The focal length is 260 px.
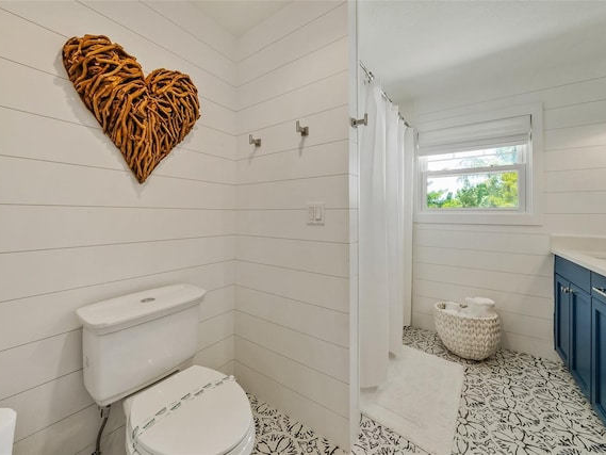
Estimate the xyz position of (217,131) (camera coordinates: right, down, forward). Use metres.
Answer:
(-0.52, -0.59, 1.61)

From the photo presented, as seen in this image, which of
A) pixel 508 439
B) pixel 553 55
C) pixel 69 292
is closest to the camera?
pixel 69 292

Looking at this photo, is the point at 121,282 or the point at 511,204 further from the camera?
the point at 511,204

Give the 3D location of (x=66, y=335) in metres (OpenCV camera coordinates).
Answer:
(-0.96, 0.44, 1.08)

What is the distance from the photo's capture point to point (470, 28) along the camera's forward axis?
1.55 metres

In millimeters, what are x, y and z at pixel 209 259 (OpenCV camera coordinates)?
(-566, 193, 1592)

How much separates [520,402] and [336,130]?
6.30 feet

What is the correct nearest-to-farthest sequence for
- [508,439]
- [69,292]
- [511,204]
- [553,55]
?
[69,292]
[508,439]
[553,55]
[511,204]

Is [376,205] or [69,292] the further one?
[376,205]

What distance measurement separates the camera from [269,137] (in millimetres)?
1536

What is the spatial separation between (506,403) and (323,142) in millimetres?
1862

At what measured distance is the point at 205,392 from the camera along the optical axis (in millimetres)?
1046

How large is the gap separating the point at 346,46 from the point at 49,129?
130 cm

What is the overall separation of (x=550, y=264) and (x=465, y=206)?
2.44 feet

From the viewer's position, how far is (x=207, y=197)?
157 centimetres

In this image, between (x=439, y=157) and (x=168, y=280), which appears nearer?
(x=168, y=280)

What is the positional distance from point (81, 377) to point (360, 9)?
2276 mm

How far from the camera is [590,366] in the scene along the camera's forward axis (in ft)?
4.42

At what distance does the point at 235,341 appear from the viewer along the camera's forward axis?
1736mm

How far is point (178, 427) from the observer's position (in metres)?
0.88

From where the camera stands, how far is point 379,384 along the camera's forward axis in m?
1.68

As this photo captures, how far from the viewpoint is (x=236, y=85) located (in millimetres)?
1729

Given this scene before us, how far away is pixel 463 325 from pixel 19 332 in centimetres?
247
